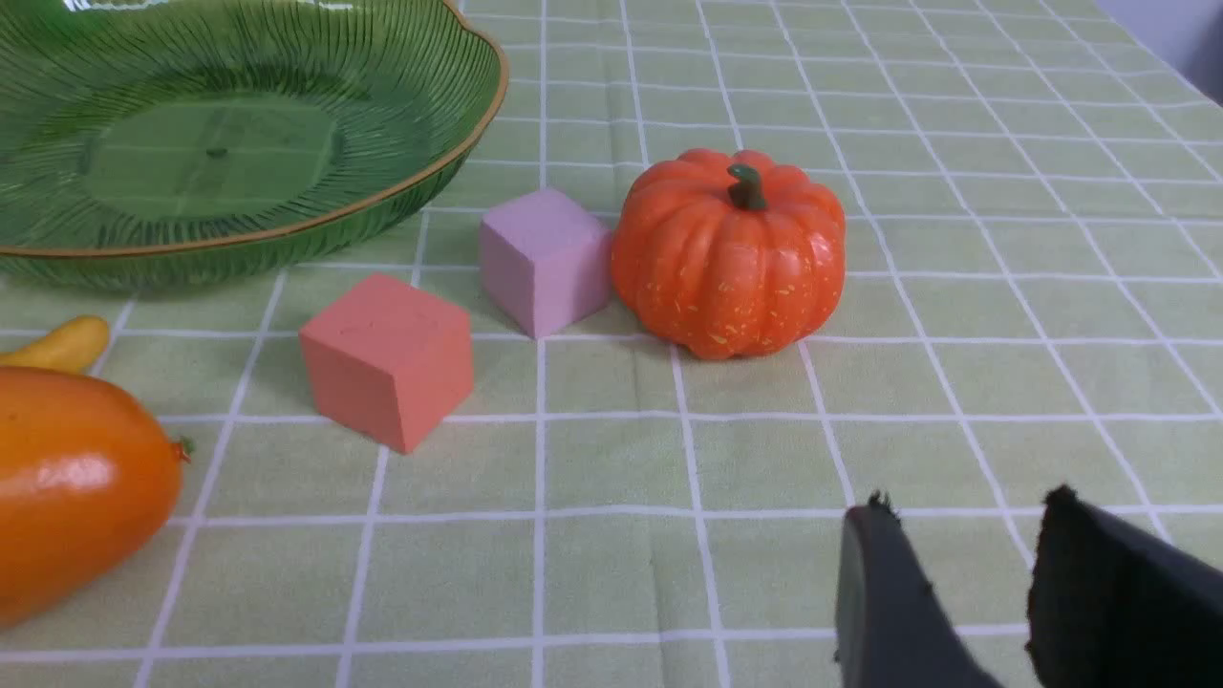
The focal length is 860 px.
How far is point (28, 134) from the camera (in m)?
0.374
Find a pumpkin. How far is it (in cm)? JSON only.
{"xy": [728, 253], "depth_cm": 27.7}
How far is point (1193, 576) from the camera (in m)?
0.088
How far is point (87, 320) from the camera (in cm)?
27.6
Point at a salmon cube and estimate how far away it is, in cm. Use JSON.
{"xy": [387, 358], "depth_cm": 25.0}
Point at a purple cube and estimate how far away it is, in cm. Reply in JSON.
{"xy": [546, 258], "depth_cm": 29.0}
